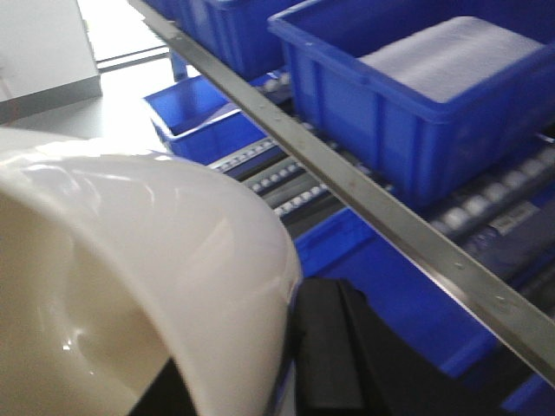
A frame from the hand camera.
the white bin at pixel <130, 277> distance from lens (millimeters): 73
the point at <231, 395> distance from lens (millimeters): 76
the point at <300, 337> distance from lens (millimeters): 95
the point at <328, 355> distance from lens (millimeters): 88
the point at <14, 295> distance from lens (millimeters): 146
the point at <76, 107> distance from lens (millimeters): 2251
